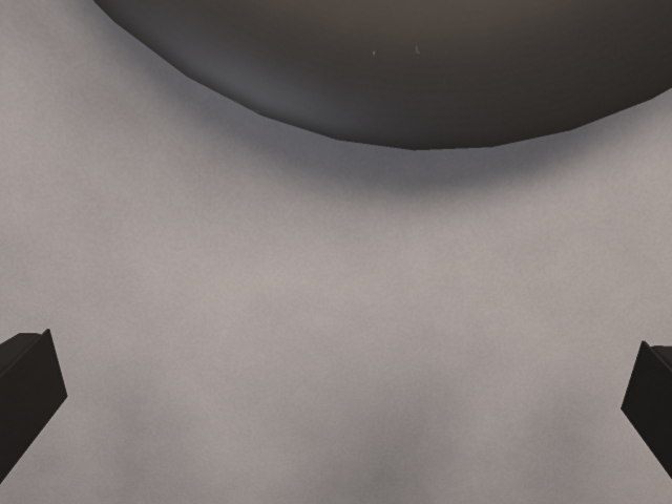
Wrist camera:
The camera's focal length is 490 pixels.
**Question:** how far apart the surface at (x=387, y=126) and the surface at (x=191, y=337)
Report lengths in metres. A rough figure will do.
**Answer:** ~0.07 metres

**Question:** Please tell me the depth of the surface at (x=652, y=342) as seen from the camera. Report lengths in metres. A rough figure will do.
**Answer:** ~0.12 metres

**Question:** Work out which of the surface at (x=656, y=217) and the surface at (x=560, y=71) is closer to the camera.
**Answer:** the surface at (x=560, y=71)

